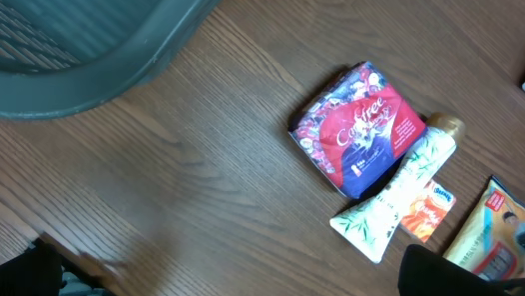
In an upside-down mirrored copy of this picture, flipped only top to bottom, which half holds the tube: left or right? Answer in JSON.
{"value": "right"}

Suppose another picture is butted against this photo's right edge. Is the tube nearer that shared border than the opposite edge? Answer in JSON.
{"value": "yes"}

